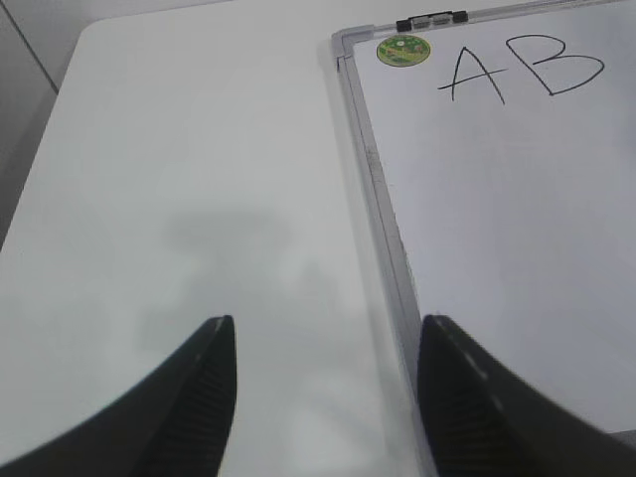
[request] When you look at this photo, can you tell me which of the two, pixel (339, 195) or pixel (407, 276), is positioned farther away from the camera that took it?
Options: pixel (339, 195) | pixel (407, 276)
[reply] pixel (339, 195)
[request] Judging from the image, how far is pixel (577, 256) from pixel (253, 258)?
Options: 10.4 in | 21.9 in | 46.1 in
[reply] 10.4 in
[request] What is the direct line distance between pixel (586, 45) and pixel (339, 195)?
Options: 13.4 in | 24.2 in | 43.6 in
[reply] 13.4 in
[request] Which is the more faraway one, pixel (586, 45) or pixel (253, 252)?
Options: pixel (586, 45) | pixel (253, 252)
[reply] pixel (586, 45)
[request] What distance separates pixel (6, 403) from the camera?
Options: 14.5 in | 31.2 in
[reply] 14.5 in
[request] depth of pixel (577, 256)
Options: 9.8 in | 15.3 in
[reply] 15.3 in
[request] What's the depth of pixel (253, 258) in this frame?
Options: 16.8 in | 9.6 in
[reply] 16.8 in
[request] Taking depth into account, what's the distance between pixel (407, 276) and pixel (253, 252)?
Options: 3.5 in | 5.3 in | 2.3 in | 1.5 in
[reply] 5.3 in
